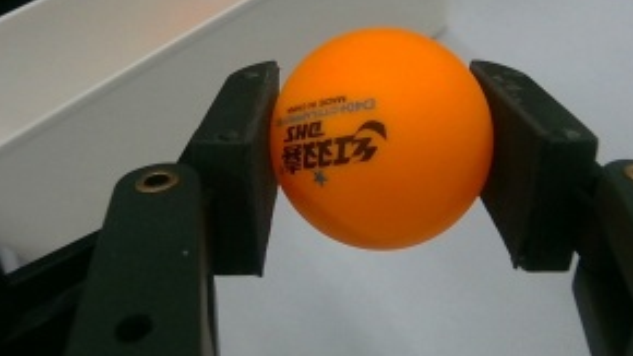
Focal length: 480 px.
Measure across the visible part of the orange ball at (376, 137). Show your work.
True size ~ 4.0 cm
Opposite edges: (271, 137), (492, 137)
Apparent size = 492 - 271 = 221 px
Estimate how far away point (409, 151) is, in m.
0.077
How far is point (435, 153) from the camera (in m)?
0.079
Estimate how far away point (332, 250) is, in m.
0.221
